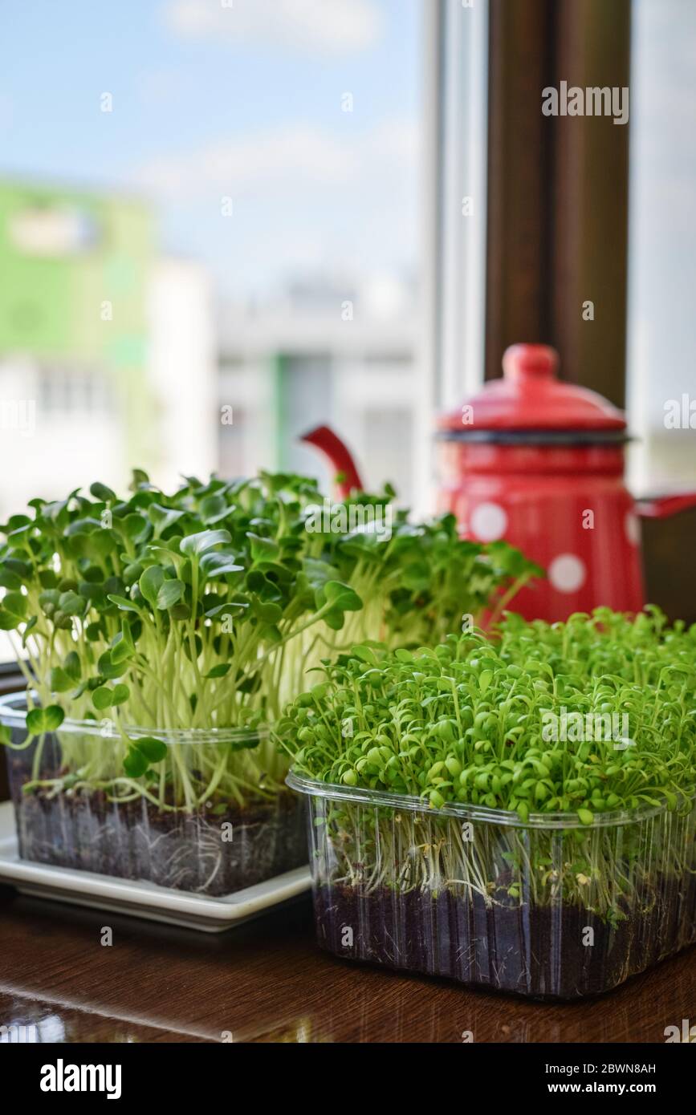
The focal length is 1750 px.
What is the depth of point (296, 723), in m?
0.763
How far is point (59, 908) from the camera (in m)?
0.822
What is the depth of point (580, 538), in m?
1.004
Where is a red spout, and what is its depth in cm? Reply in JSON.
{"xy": [335, 458], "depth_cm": 99.5}
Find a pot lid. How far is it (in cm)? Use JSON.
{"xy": [532, 400], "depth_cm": 102.2}
